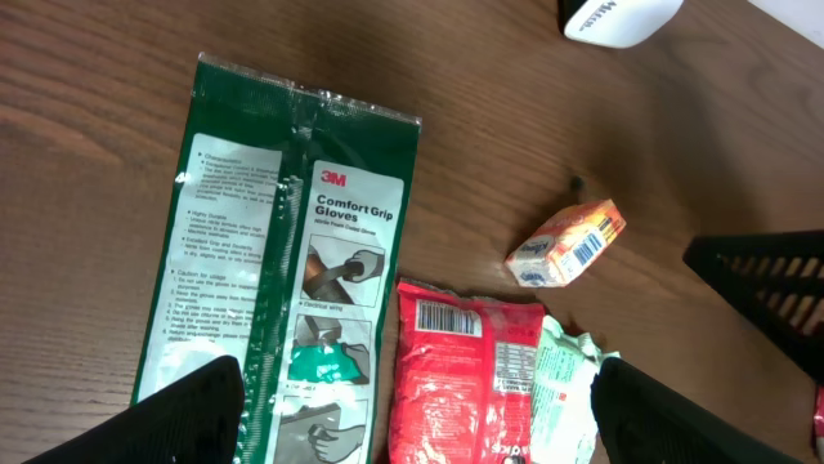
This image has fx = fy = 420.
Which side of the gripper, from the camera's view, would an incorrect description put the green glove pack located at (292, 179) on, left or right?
right
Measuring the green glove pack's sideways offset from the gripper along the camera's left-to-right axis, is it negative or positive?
negative
